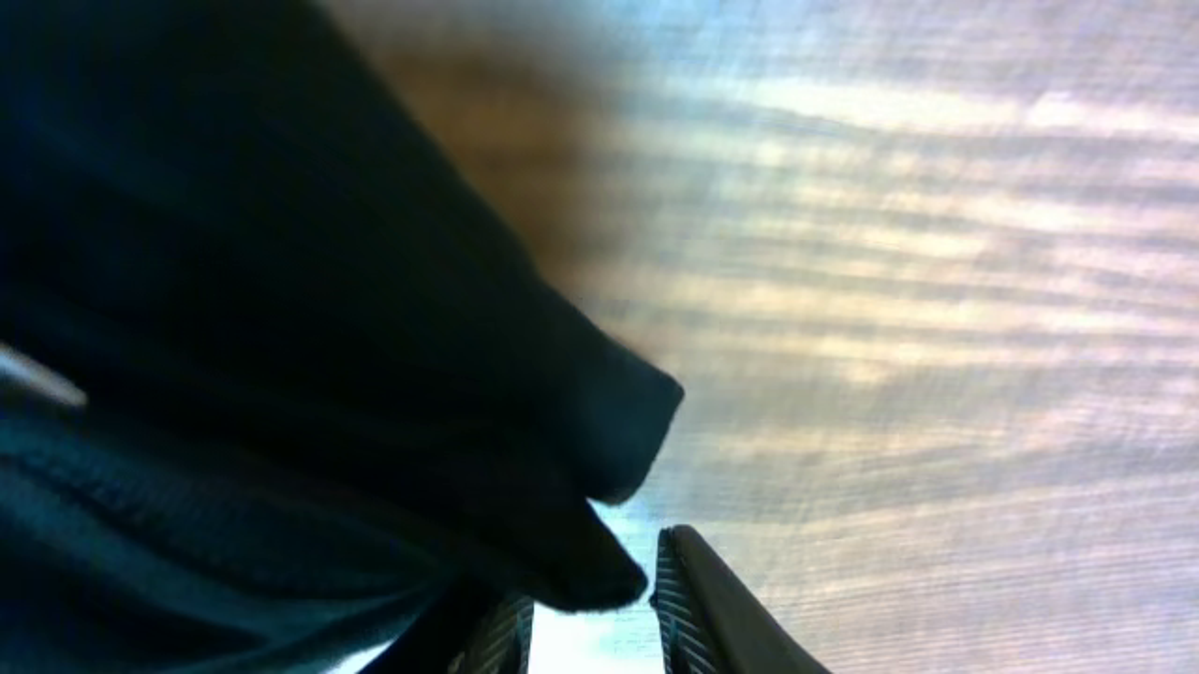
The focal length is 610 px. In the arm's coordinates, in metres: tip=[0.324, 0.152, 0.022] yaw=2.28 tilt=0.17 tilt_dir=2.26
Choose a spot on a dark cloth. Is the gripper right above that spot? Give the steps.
Dark cloth: pixel (364, 420)
Going straight down, the gripper lands at: (570, 457)
Gap right in the image: about -0.038 m
Gap up in the image: about 0.011 m
Image right, in the arm's axes = (cos(yaw), sin(yaw)) = (cos(2.28), sin(2.28)) = (-0.651, 0.759)
Image up, in the arm's axes = (-sin(yaw), cos(yaw)) = (-0.759, -0.651)
Move = gap right * image right + gap up * image up = -0.038 * (-0.651, 0.759) + 0.011 * (-0.759, -0.651) = (0.016, -0.036) m
Goal = tip + move = (0.324, 0.152) + (0.016, -0.036) = (0.340, 0.116) m
Distance to move = sqrt(0.016^2 + (-0.036)^2) = 0.039 m
Lined up (within 0.02 m)? 0.039 >= 0.02, so no
